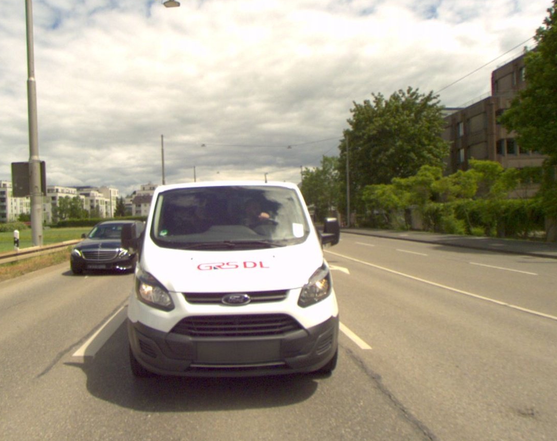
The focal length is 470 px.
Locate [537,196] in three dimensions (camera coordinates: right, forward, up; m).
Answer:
(11.81, 23.93, 1.09)

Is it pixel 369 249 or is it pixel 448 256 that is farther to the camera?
pixel 369 249

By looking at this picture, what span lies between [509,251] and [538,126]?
6.24 metres

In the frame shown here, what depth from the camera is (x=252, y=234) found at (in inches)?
227

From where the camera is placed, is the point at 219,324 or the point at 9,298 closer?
the point at 219,324

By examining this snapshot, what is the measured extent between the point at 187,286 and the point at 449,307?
6.24 meters

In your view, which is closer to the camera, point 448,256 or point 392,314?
point 392,314

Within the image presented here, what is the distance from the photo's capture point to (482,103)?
5268cm

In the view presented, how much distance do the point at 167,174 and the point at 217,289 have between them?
4685cm

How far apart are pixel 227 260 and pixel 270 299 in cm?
64

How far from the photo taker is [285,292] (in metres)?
3.98

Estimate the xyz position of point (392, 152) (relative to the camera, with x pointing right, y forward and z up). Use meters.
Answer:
(10.55, 47.24, 6.58)

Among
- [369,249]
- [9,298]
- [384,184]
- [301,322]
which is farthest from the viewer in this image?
[384,184]

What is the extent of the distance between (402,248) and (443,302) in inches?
567

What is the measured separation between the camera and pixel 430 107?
166 ft

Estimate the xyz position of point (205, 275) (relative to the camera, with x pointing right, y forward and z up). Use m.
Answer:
(-0.68, 4.10, -0.49)

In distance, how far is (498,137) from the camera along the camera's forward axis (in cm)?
5066

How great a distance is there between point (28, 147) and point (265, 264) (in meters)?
14.0

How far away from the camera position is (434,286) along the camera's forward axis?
1135 cm

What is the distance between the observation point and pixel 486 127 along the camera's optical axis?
52053 millimetres

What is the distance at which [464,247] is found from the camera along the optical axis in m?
22.7

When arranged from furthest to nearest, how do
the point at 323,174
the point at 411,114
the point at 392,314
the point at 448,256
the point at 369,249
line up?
the point at 323,174, the point at 411,114, the point at 369,249, the point at 448,256, the point at 392,314

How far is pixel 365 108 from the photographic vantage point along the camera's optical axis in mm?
50560
